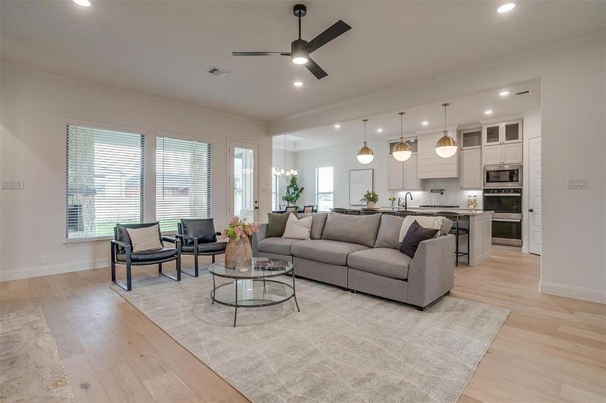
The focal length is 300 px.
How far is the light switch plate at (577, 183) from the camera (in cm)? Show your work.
Edge pixels: (566, 183), (586, 183)
Physical span ≈ 23.1 cm
Apparent span = 586 − 566 = 20 px
Distance = focal length × physical span ÷ apparent span = 300 × 23.1 ÷ 20 = 346.5 cm
